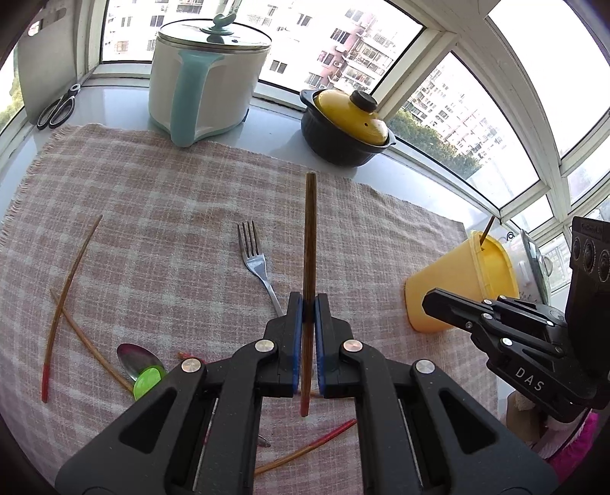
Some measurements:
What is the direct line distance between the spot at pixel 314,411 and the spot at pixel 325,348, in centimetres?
18.5 cm

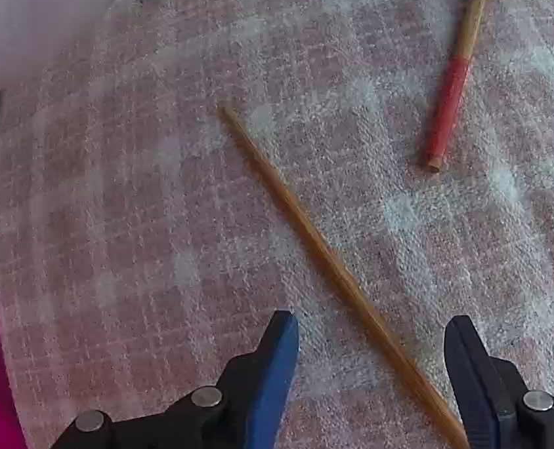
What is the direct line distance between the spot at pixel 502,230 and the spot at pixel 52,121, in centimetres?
21.4 cm

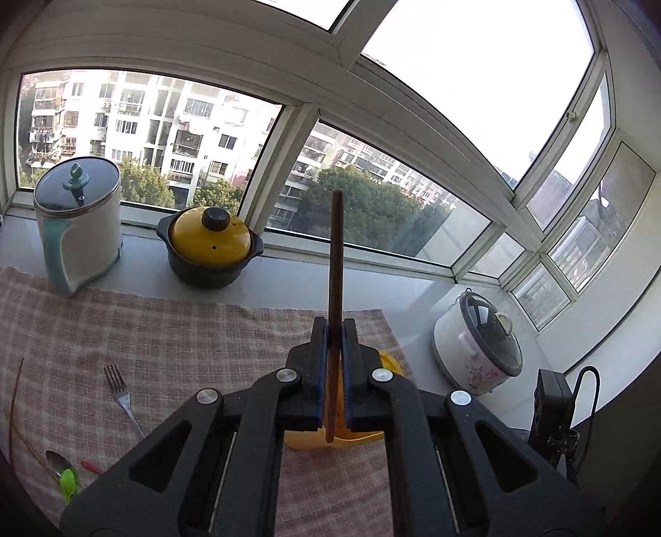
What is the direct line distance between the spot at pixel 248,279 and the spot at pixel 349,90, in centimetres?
40.2 cm

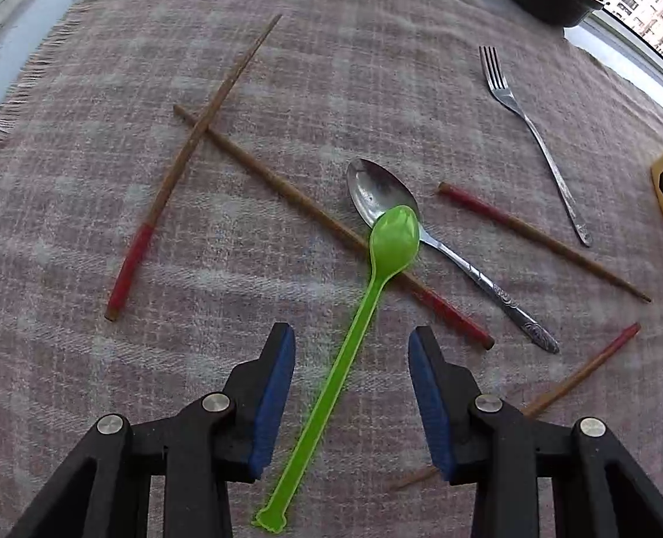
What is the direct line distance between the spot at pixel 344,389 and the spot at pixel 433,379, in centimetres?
7.7 cm

